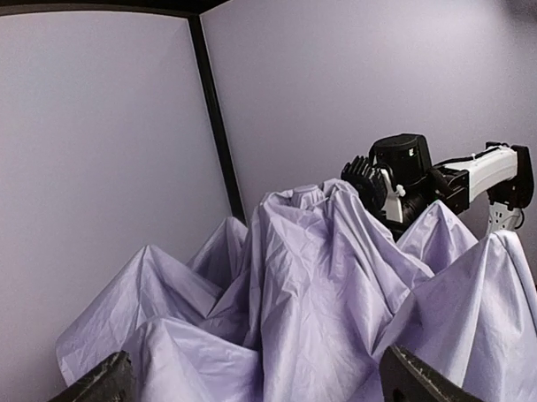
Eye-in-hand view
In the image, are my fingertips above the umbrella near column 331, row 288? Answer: no
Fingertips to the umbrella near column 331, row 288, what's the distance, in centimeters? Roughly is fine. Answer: 14 centimeters
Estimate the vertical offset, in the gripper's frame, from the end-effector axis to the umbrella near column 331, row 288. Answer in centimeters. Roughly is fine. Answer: 5 centimeters down
